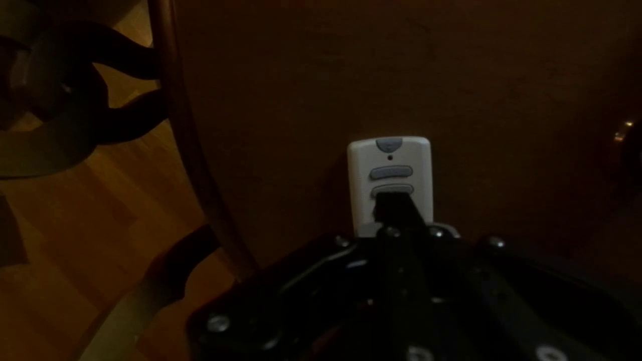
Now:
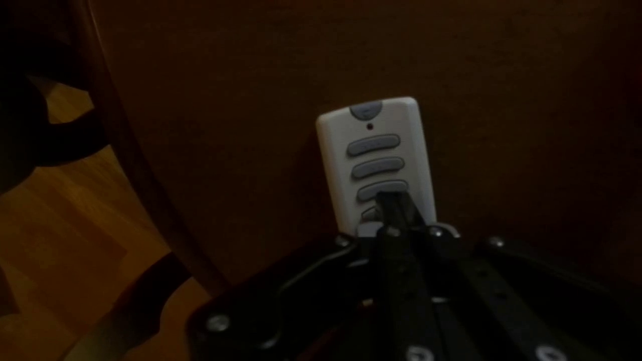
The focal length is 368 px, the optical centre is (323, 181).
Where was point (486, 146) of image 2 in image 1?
[481, 182]
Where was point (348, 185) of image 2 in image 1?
[367, 201]
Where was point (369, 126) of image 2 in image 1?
[389, 157]
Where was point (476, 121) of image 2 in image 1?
[475, 160]
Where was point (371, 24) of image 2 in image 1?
[401, 74]
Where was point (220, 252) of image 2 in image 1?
[254, 240]
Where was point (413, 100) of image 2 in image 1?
[427, 141]
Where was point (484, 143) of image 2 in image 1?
[479, 179]
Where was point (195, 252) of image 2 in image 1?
[234, 237]
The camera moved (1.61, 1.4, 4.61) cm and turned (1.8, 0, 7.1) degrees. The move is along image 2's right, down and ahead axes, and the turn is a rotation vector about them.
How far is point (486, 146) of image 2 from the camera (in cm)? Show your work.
Same point in image 1: (481, 182)
Lens distortion: small
Without the rotation = (481, 182) rotated by (-1.8, 0, -7.1) degrees = (481, 174)
Parallax in y = 174 − 146 = 28 px
Pixels from centre = 174 − 181 = -7 px
Depth = (focal length × move down − pixels from centre × move ahead) ÷ parallax = (368 × 1.4 − (-7) × 4.61) ÷ 28 = (515.2 − (-32.27)) ÷ 28 = 547.47 ÷ 28 = 19.6 cm
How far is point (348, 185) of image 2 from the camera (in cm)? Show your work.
Same point in image 1: (367, 201)
Lens distortion: small
Without the rotation = (367, 201) rotated by (-1.8, 0, -7.1) degrees = (370, 207)
Parallax in x = 370 − 348 = 22 px
Pixels from centre = 370 − 323 = 47 px
Depth = (focal length × move right − pixels from centre × move ahead) ÷ parallax = (368 × 1.61 − 47 × 4.61) ÷ 22 = (592.48 − 216.67) ÷ 22 = 375.81 ÷ 22 = 17.1 cm
